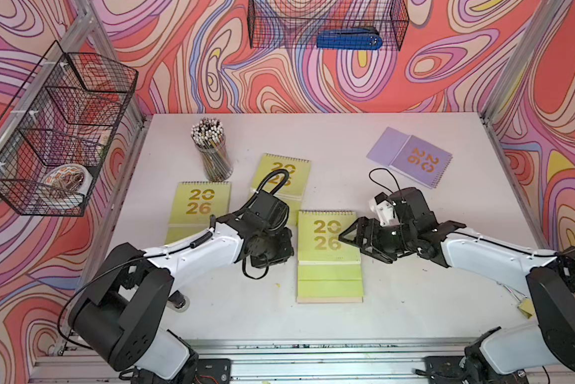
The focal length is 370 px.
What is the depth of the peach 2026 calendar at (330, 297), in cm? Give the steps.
True size ≈ 15.5 cm
Edge pixels: (297, 297), (364, 297)
Apparent size = 364 - 297 = 67 px
Distance = focal length * true size / apparent size = 370 * 15.5 / 67 = 85.6 cm
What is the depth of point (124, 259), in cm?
46.6
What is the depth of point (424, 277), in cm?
89.2
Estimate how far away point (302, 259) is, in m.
0.872
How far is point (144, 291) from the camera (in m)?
0.445
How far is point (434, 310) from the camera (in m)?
0.842
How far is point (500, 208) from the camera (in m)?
1.004
